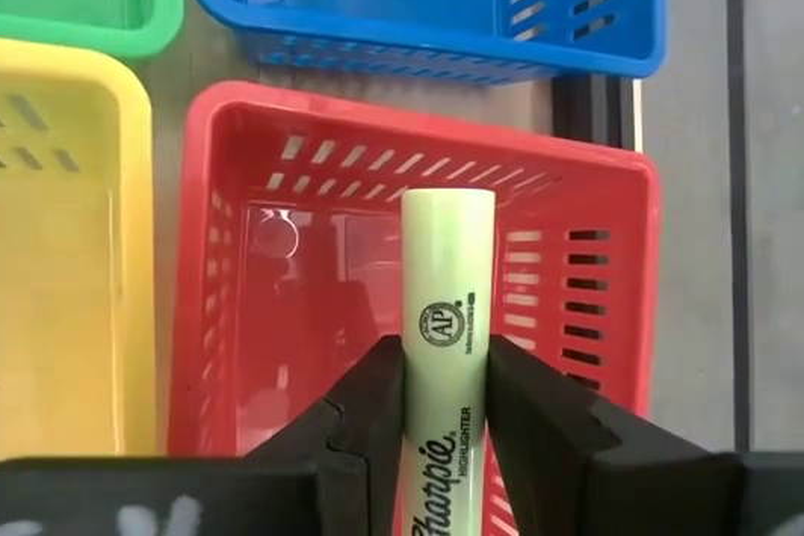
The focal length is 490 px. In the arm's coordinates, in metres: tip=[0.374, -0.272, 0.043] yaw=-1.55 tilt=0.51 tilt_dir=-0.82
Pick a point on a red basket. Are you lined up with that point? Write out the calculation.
Red basket: at (304, 160)
Going straight down, the gripper lands at: (367, 323)
Offset right in the picture: about -0.026 m
Offset up in the picture: about 0.044 m
Picture right, in the arm's axes = (cos(yaw), sin(yaw)) = (cos(-1.55), sin(-1.55)) = (0.021, -1.000)
Picture up, in the arm's axes = (-sin(yaw), cos(yaw)) = (1.000, 0.021)
Move = offset right * picture right + offset up * picture up = -0.026 * (0.021, -1.000) + 0.044 * (1.000, 0.021) = (0.043, 0.027) m
Goal = tip + move = (0.374, -0.272) + (0.043, 0.027) = (0.417, -0.245) m
Distance to move = sqrt(0.043^2 + 0.027^2) = 0.051 m
Lined up (within 0.02 m)? 0.051 >= 0.02, so no
